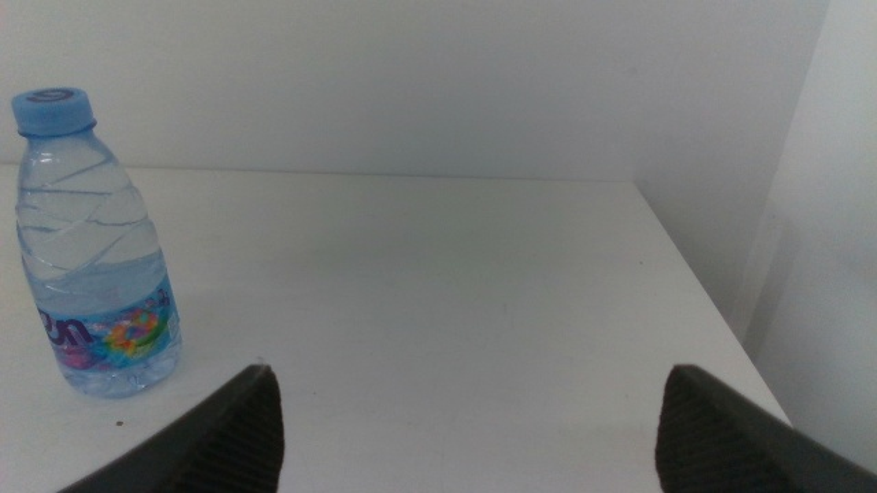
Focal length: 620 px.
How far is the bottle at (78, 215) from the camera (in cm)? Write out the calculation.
True size ≈ 16.4 cm
Edges: (40, 91), (134, 392)
Apparent size = √((134 − 40)² + (392 − 91)²) = 315 px
Depth = focal length × true size ÷ apparent size = 620 × 16.4 ÷ 315 = 32.3 cm
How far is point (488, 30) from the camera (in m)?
0.572
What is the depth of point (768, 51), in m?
0.587
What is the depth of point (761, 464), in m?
0.084
